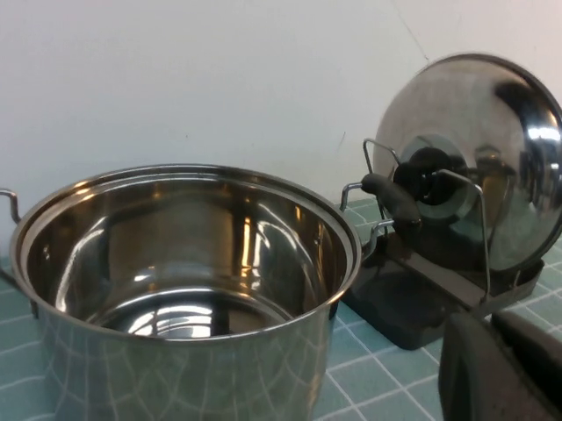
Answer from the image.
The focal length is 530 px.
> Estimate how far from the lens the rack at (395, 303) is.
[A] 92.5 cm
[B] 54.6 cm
[B] 54.6 cm
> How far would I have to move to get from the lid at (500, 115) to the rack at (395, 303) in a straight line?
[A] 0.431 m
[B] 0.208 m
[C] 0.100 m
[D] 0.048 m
[B] 0.208 m
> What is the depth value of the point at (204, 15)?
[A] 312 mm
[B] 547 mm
[B] 547 mm
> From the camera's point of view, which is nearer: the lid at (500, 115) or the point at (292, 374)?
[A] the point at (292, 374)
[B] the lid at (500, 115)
[A] the point at (292, 374)
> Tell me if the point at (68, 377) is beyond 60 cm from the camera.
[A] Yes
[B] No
[B] No
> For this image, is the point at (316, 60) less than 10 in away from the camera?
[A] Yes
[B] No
[B] No
